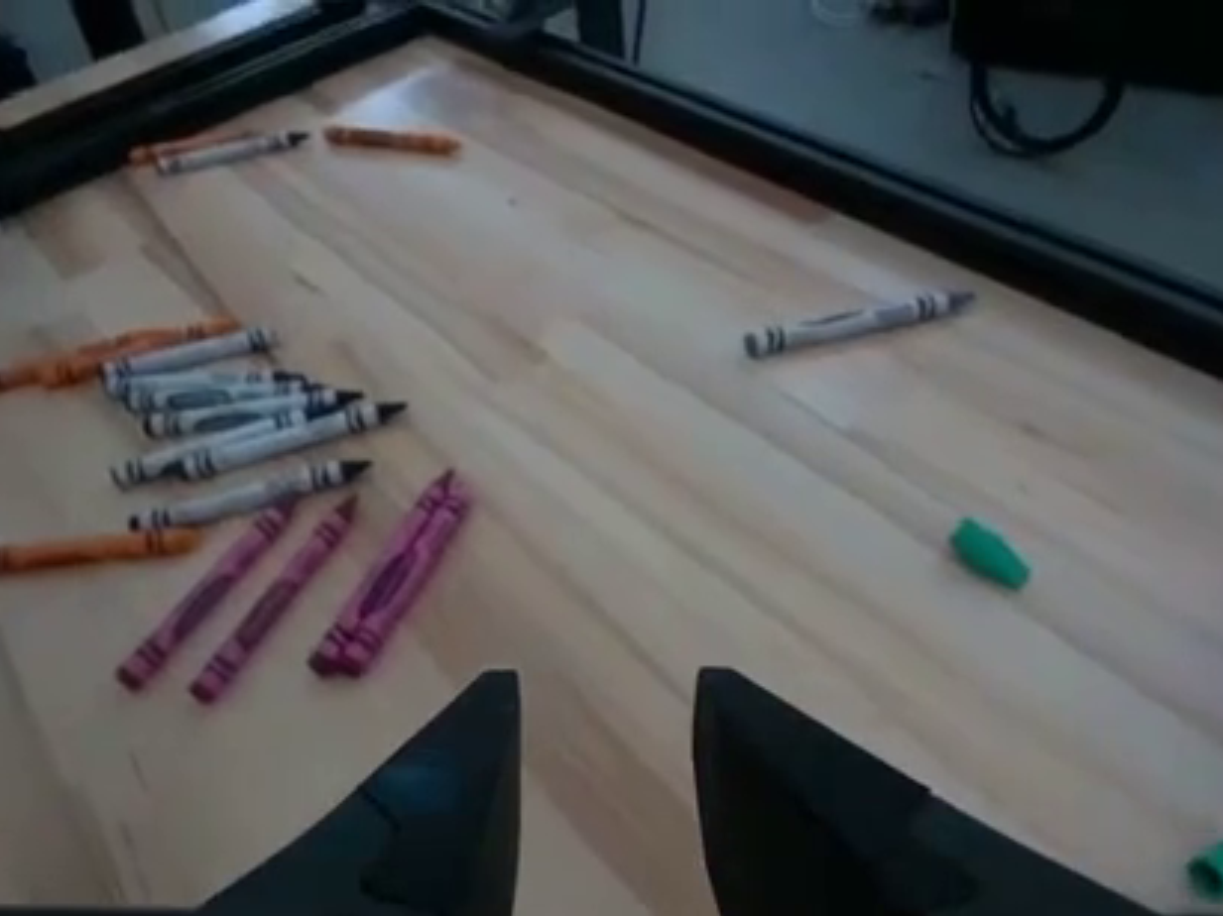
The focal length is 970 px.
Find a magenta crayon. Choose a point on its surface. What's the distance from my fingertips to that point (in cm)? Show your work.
Where the fingertips would meet: at (607, 703), depth ~ 10.9 cm
Magenta crayon: at (236, 563), depth ~ 33.9 cm
Ahead = object depth - fingertip depth = 33.9 - 10.9 = 23.0 cm
Right of the fingertips ~ -10.7 cm
Down from the fingertips ~ -1.0 cm
Total distance = sqrt(ahead**2 + right**2 + down**2) = sqrt(23.0**2 + (-10.7)**2 + (-1.0)**2) = 25.4 cm
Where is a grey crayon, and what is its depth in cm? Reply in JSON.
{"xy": [188, 162], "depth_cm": 56.7}
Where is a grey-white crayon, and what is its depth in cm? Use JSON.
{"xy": [849, 325], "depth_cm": 37.7}
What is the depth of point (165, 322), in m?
0.459
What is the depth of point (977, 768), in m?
0.254
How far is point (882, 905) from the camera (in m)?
0.061
